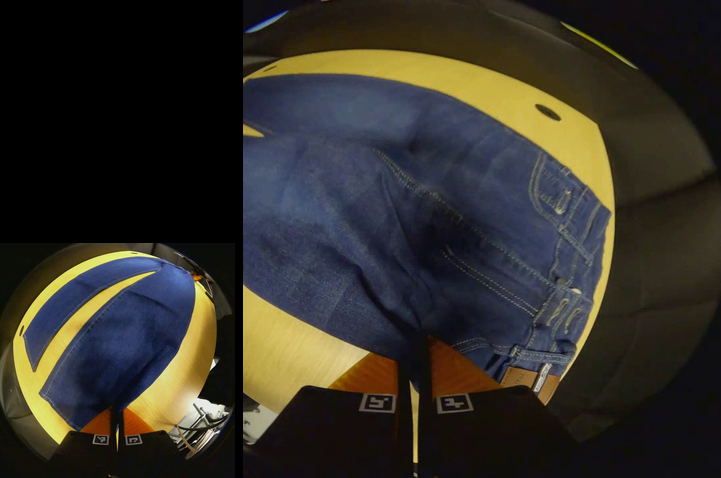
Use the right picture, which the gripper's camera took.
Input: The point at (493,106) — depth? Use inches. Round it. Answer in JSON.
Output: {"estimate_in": 10}
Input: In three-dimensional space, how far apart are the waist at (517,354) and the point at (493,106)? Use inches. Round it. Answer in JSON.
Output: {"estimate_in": 14}
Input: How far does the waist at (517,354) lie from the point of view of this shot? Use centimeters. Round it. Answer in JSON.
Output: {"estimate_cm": 14}
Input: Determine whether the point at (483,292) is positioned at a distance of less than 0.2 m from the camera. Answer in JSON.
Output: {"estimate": true}
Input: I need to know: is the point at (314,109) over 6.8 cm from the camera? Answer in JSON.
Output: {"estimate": true}
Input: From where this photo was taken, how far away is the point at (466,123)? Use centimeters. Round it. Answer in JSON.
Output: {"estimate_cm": 21}
